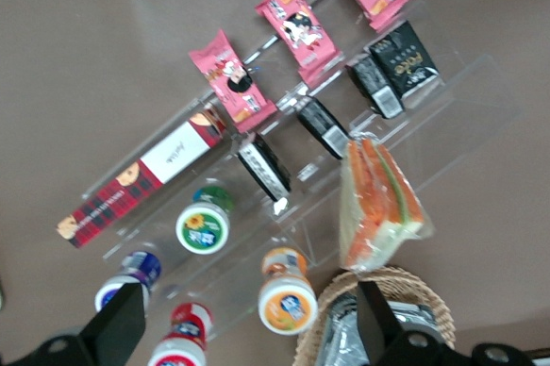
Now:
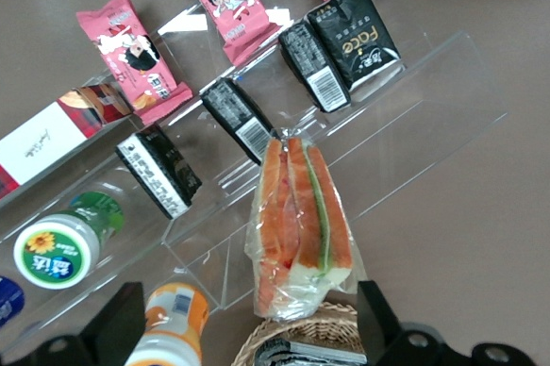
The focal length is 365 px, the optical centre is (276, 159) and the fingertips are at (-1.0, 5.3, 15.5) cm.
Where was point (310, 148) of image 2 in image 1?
[379, 146]
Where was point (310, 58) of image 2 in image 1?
[375, 80]
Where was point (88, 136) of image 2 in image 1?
[210, 145]
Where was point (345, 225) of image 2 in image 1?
[414, 196]
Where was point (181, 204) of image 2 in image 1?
[284, 190]
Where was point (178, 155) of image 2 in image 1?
[275, 155]
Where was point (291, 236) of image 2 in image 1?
[379, 204]
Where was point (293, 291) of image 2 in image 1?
[379, 243]
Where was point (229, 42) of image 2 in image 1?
[304, 67]
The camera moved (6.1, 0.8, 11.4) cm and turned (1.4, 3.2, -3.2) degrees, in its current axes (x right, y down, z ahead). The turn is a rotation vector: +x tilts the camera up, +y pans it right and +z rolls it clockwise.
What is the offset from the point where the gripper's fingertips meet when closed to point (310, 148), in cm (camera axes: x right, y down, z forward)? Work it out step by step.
In image 1: (379, 146)
Lens distortion: small
Corrected for the turn = (379, 146) rotated by (-1.4, -3.2, 3.2) degrees = (358, 160)
Parallax in x = 358 - 310 = 48 px
Pixels from centre = 358 - 276 = 82 px
Depth = (focal length * move right - pixels from centre * move ahead) / parallax = (365 * 6.1 - 82 * 11.4) / 48 = (2226.5 - 934.8) / 48 = 1291.7 / 48 = 26.9 cm
Right of the camera = (x - centre x) * depth / focal length = (310 - 276) * 26.9 / 365 = 2.5 cm
Down from the camera = (y - centre y) * depth / focal length = (148 - 159) * 26.9 / 365 = -0.8 cm
From the fingertips = (right, down, depth) - fingertips = (2.5, -0.8, 26.9) - (-1.0, 5.3, 15.5) = (3.5, -6.1, 11.4) cm
Between the fingers? no
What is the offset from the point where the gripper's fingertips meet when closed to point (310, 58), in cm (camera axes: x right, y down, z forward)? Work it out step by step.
In image 1: (375, 80)
Lens distortion: small
Corrected for the turn = (375, 80) rotated by (-1.4, -3.2, 3.2) degrees = (357, 95)
Parallax in x = 357 - 310 = 47 px
Pixels from centre = 357 - 276 = 81 px
Depth = (focal length * move right - pixels from centre * move ahead) / parallax = (365 * 6.1 - 81 * 11.4) / 47 = (2226.5 - 923.4) / 47 = 1303.1 / 47 = 27.7 cm
Right of the camera = (x - centre x) * depth / focal length = (310 - 276) * 27.7 / 365 = 2.6 cm
Down from the camera = (y - centre y) * depth / focal length = (58 - 159) * 27.7 / 365 = -7.7 cm
From the fingertips = (right, down, depth) - fingertips = (2.6, -7.7, 27.7) - (-1.0, 5.3, 15.5) = (3.6, -13.0, 12.2) cm
Between the fingers? no
